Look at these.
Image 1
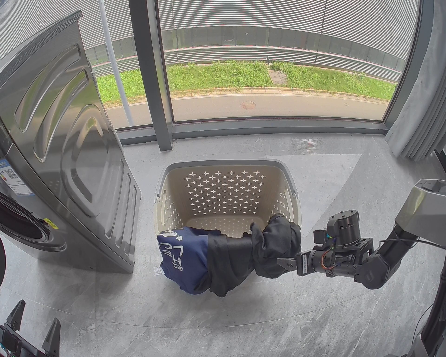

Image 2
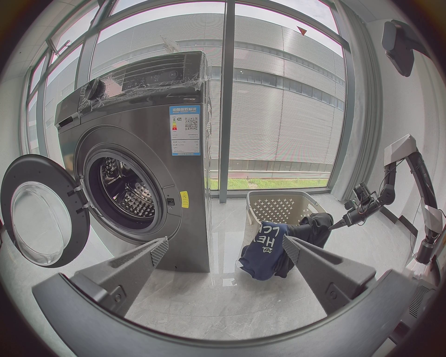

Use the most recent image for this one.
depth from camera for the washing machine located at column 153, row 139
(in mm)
248 mm.

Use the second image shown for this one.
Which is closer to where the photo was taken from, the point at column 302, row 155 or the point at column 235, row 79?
The point at column 235, row 79.

